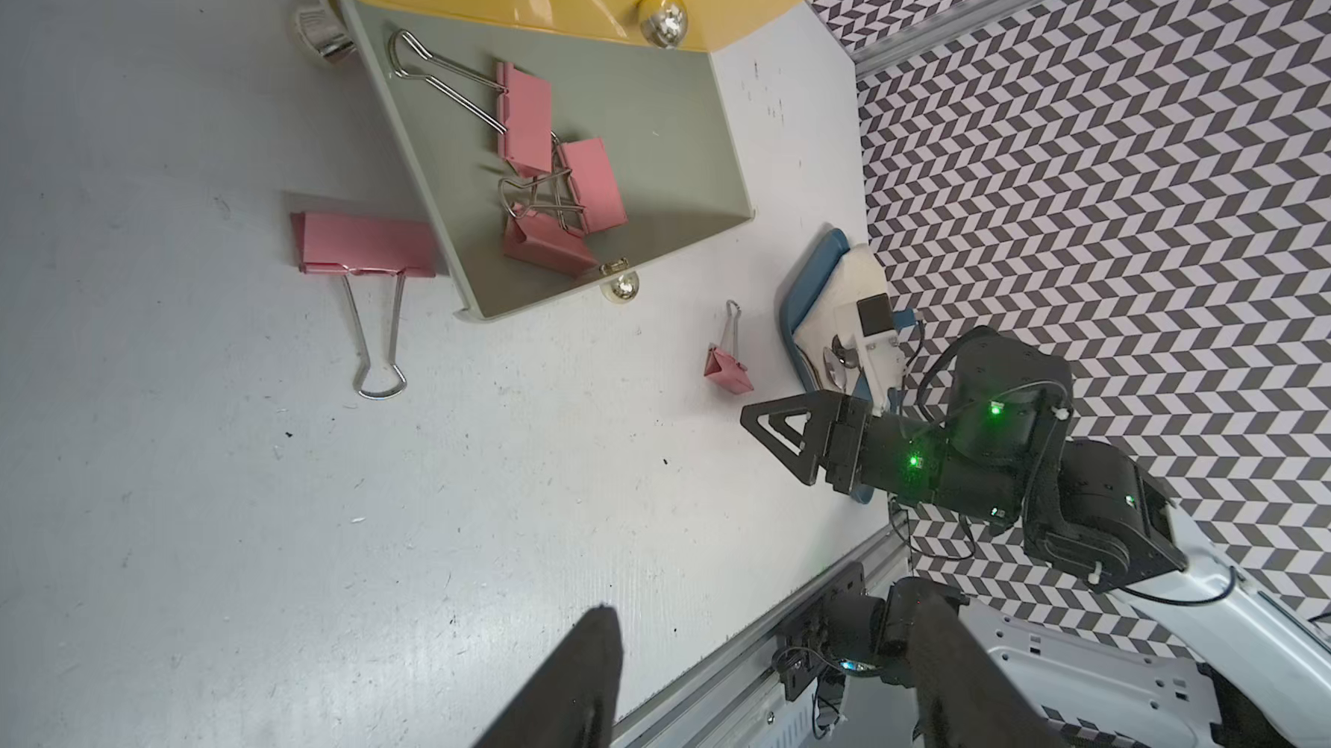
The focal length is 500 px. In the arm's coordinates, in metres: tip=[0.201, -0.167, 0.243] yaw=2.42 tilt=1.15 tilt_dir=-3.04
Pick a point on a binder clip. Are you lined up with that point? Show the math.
Binder clip: at (345, 246)
Spot straight below the gripper: (741, 615)
Offset right in the image ~ -0.011 m
Offset up in the image ~ 0.120 m
Image right, in the arm's axes = (cos(yaw), sin(yaw)) = (cos(2.42), sin(2.42)) = (-0.751, 0.661)
Image up, in the arm's axes = (-sin(yaw), cos(yaw)) = (-0.661, -0.751)
Move = offset right * image right + offset up * image up = -0.011 * (-0.751, 0.661) + 0.120 * (-0.661, -0.751) = (-0.071, -0.097) m
Goal = tip + move = (0.201, -0.167) + (-0.071, -0.097) = (0.130, -0.264) m
Length of the move = sqrt((-0.071)**2 + (-0.097)**2) = 0.120 m
Lined up (within 0.02 m)? 0.120 >= 0.02, so no
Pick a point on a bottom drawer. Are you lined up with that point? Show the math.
Bottom drawer: at (638, 97)
Spot straight below the gripper: (741, 615)
Offset right in the image ~ 0.112 m, ignoring height (the point only appears left of the landing spot because of the viewpoint)
Offset up in the image ~ 0.254 m
Image right, in the arm's axes = (cos(yaw), sin(yaw)) = (cos(2.42), sin(2.42)) = (-0.751, 0.661)
Image up, in the arm's axes = (-sin(yaw), cos(yaw)) = (-0.661, -0.751)
Move = offset right * image right + offset up * image up = 0.112 * (-0.751, 0.661) + 0.254 * (-0.661, -0.751) = (-0.252, -0.117) m
Goal = tip + move = (0.201, -0.167) + (-0.252, -0.117) = (-0.051, -0.284) m
Length of the move = sqrt((-0.252)**2 + (-0.117)**2) = 0.278 m
Lined up (within 0.02 m)? 0.278 >= 0.02, so no
